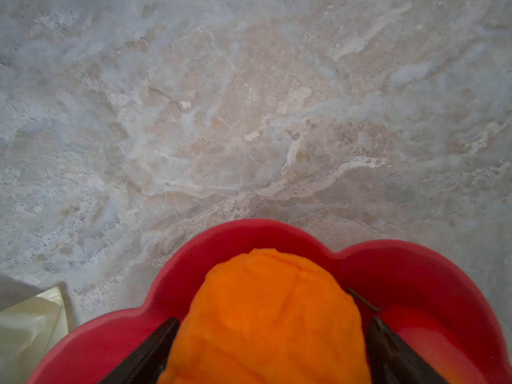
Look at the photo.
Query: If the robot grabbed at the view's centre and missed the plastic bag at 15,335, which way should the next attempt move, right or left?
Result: left
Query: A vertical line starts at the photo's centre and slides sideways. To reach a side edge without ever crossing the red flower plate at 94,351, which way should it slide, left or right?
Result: right
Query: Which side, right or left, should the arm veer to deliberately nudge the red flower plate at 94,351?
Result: left
